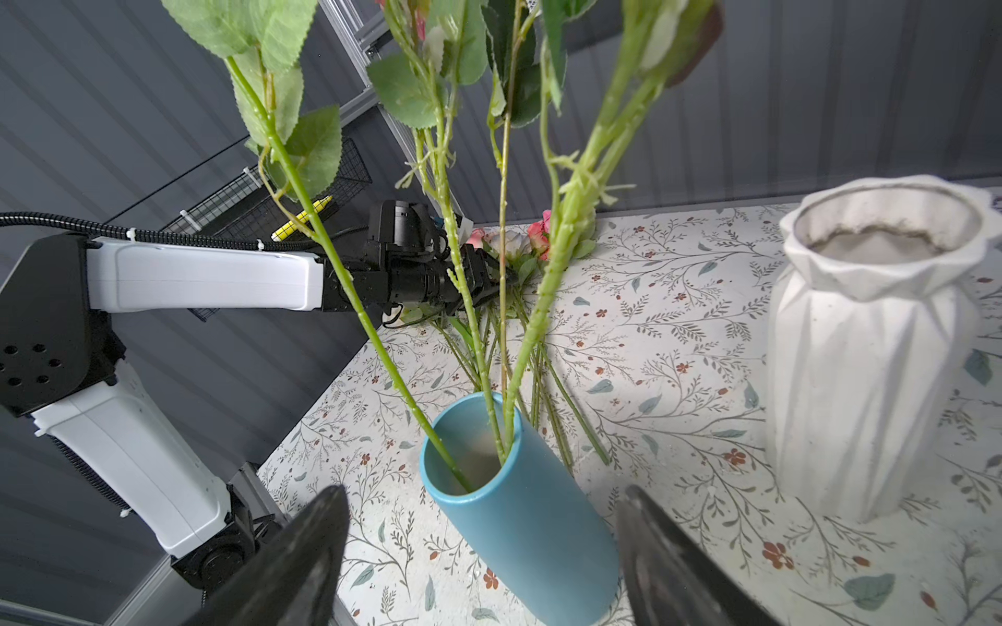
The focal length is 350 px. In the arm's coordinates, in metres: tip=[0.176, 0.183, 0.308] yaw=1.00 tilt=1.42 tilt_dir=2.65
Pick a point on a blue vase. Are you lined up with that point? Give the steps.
Blue vase: pixel (526, 520)
Spot straight below the gripper: below the image
Gap right in the image ≈ -0.029 m
Gap up in the image ≈ 0.050 m
Image right, in the arm's axes = (cos(yaw), sin(yaw)) = (cos(1.00), sin(1.00)) = (0.540, 0.841)
Image up, in the arm's axes = (-sin(yaw), cos(yaw)) = (-0.841, 0.540)
Move = gap right * image right + gap up * image up = -0.029 * (0.540, 0.841) + 0.050 * (-0.841, 0.540) = (-0.058, 0.003) m
Goal = tip + move = (0.176, 0.183) + (-0.058, 0.003) = (0.118, 0.186) m
Length of the move = sqrt((-0.058)^2 + 0.003^2) = 0.058 m
Lined up (within 0.02 m)? 0.058 >= 0.02, so no
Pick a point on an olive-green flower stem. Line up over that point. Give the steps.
Olive-green flower stem: pixel (262, 113)
Spot straight below the gripper: below the image
Gap right in the image ≈ -0.061 m
Gap up in the image ≈ 0.136 m
Image right, in the arm's axes = (cos(yaw), sin(yaw)) = (cos(1.00), sin(1.00)) = (0.540, 0.841)
Image up, in the arm's axes = (-sin(yaw), cos(yaw)) = (-0.841, 0.540)
Move = gap right * image right + gap up * image up = -0.061 * (0.540, 0.841) + 0.136 * (-0.841, 0.540) = (-0.147, 0.022) m
Goal = tip + move = (0.176, 0.183) + (-0.147, 0.022) = (0.029, 0.205) m
Length of the move = sqrt((-0.147)^2 + 0.022^2) = 0.149 m
Lined up before moving (within 0.02 m)? 0.149 >= 0.02, so no
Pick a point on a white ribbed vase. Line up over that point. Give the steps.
White ribbed vase: pixel (874, 316)
Spot straight below the gripper: below the image
Gap right in the image ≈ 0.165 m
Gap up in the image ≈ 0.082 m
Image right, in the arm's axes = (cos(yaw), sin(yaw)) = (cos(1.00), sin(1.00)) = (0.540, 0.841)
Image up, in the arm's axes = (-sin(yaw), cos(yaw)) = (-0.841, 0.540)
Move = gap right * image right + gap up * image up = 0.165 * (0.540, 0.841) + 0.082 * (-0.841, 0.540) = (0.020, 0.183) m
Goal = tip + move = (0.176, 0.183) + (0.020, 0.183) = (0.196, 0.366) m
Length of the move = sqrt(0.020^2 + 0.183^2) = 0.184 m
Lined up before moving (within 0.02 m)? 0.184 >= 0.02, so no
